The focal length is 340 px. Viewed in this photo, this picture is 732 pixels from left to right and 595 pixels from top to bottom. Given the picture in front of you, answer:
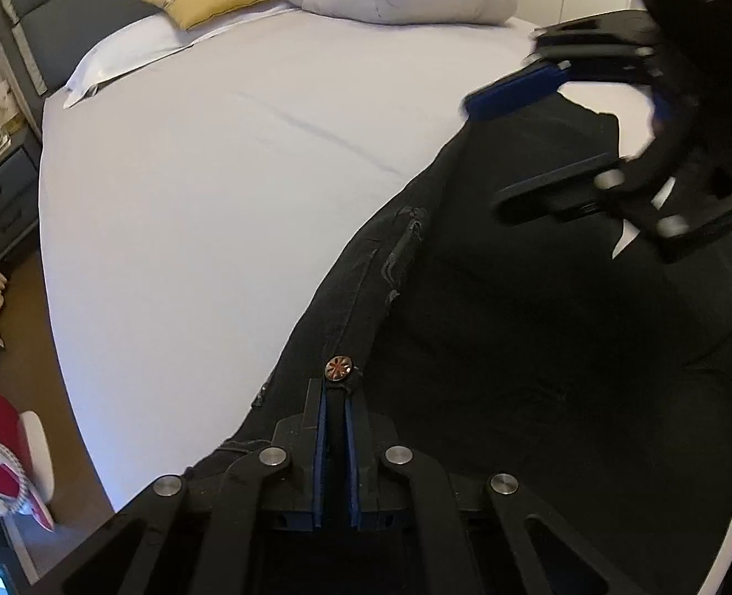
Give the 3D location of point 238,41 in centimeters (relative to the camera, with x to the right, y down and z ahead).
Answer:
(-40.5, -86.8, 85.1)

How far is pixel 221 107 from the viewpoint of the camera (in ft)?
1.903

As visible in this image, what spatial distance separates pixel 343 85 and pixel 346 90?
3.3cm

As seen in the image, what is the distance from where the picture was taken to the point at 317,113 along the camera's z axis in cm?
55.4

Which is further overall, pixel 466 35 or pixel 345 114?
pixel 466 35

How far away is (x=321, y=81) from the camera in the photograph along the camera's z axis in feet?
2.084

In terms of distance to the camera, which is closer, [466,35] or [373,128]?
[373,128]

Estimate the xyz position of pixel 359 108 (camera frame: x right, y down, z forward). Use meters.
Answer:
(-0.008, -0.354, 0.569)

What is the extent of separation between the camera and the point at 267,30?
0.910 metres

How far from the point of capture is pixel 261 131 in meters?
0.521

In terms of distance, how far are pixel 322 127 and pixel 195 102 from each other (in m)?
0.347

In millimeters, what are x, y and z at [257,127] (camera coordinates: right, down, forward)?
(-186, -303, 530)

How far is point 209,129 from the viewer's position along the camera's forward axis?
53.3cm

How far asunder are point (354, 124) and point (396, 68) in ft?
1.012

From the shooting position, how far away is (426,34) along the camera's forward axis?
0.892 m

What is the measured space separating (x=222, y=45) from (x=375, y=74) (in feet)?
2.059

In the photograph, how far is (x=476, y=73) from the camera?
71.3cm

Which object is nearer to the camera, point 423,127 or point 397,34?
point 423,127

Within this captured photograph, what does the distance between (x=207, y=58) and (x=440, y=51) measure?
699 millimetres

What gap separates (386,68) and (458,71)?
188 millimetres

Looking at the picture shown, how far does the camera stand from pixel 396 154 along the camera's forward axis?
0.493 meters
